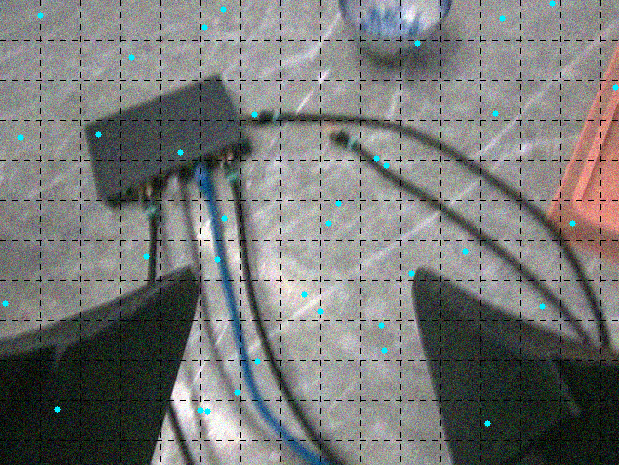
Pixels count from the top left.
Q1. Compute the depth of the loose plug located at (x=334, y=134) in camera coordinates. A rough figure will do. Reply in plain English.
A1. The depth of the loose plug located at (x=334, y=134) is 40 cm.

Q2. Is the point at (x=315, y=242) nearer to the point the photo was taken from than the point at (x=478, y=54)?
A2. Yes

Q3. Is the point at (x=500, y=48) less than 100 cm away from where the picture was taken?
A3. Yes

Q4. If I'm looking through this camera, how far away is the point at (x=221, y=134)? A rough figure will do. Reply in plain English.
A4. The camera sees the point at (x=221, y=134) at a depth of 39 cm.

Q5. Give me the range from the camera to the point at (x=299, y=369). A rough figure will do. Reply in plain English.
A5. The camera depth at the point at (x=299, y=369) is 32 cm.

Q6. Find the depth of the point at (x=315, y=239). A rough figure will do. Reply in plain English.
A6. The distance between the lens and the point at (x=315, y=239) is 36 cm.

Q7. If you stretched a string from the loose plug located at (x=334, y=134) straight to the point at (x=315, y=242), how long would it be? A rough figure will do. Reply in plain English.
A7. A straight line from the loose plug located at (x=334, y=134) to the point at (x=315, y=242) would be 12 cm long.

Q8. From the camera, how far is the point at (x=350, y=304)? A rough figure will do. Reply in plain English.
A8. The distance between the lens and the point at (x=350, y=304) is 33 cm.

